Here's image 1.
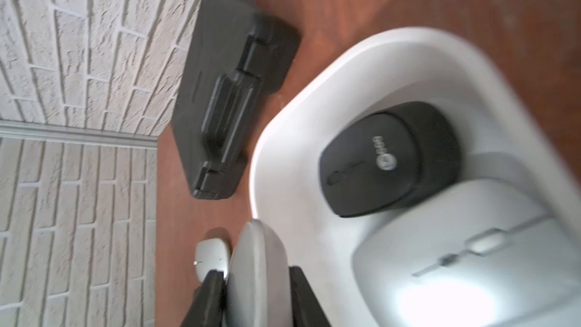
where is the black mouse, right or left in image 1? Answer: Right
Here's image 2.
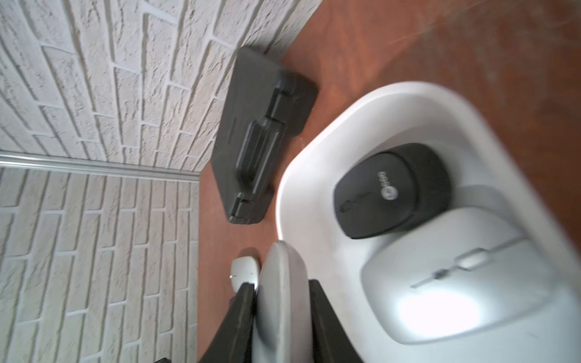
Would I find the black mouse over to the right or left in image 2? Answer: Right
